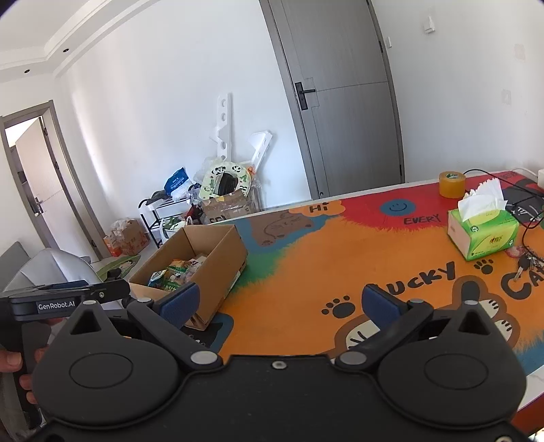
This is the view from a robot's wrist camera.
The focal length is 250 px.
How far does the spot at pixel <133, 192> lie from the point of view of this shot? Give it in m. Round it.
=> 2.3 m
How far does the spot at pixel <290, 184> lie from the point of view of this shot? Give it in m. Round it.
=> 2.2 m
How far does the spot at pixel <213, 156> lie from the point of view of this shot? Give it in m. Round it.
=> 2.1 m
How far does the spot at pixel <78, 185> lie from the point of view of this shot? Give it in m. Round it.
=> 2.1 m
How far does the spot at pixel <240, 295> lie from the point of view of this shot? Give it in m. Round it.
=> 0.5 m
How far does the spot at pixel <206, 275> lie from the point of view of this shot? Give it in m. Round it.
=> 0.4 m
